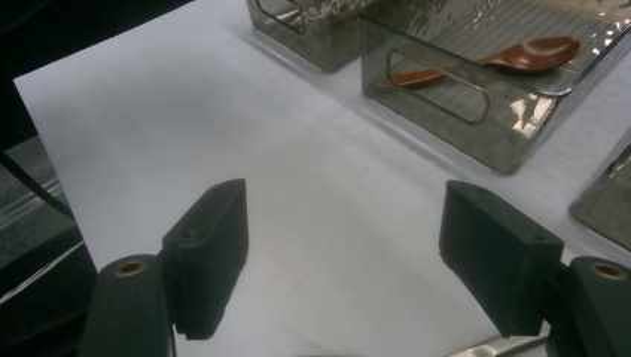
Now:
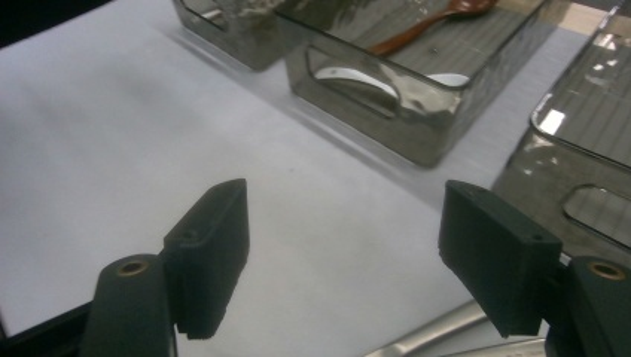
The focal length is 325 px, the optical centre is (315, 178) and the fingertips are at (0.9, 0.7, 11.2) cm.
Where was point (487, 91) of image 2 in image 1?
[574, 100]
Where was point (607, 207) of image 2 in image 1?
out of view
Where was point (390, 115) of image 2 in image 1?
[472, 120]
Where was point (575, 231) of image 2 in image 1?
out of view
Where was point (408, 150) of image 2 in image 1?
[486, 156]
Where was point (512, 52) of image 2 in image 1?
[604, 62]
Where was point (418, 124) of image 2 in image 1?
[502, 130]
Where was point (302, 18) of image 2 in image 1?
[384, 21]
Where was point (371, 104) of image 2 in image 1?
[452, 109]
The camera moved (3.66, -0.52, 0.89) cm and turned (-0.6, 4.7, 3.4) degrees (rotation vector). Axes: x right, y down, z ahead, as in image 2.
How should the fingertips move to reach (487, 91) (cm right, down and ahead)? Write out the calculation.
Same point in image 1: (574, 100)
Lens distortion: small
Without the rotation = (574, 100) rotated by (0.6, -4.7, -3.4) degrees = (529, 87)
Parallax in x = 529 - 487 = 42 px
Pixels from centre = 529 - 315 = 214 px
Depth = (focal length * move right - pixels from centre * move ahead) / parallax = (325 * 3.66 - 214 * 0.89) / 42 = (1189.5 - 190.46) / 42 = 999.04 / 42 = 23.8 cm
Right of the camera ~ 12.7 cm
Down from the camera ~ -6.5 cm
From the fingertips = (right, down, depth) - fingertips = (12.7, -6.5, 23.8) - (0.9, 0.7, 11.2) = (11.8, -7.2, 12.6) cm
Between the fingers? no
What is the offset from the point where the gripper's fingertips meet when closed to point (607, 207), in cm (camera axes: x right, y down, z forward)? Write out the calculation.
Same point in image 1: out of view, so can't triangulate
Depth ~ 20.7 cm
Right of the camera ~ 18.9 cm
Down from the camera ~ 1.9 cm
From the fingertips = (right, down, depth) - fingertips = (18.9, 1.9, 20.7) - (0.9, 0.7, 11.2) = (18.0, 1.2, 9.5) cm
Between the fingers? no
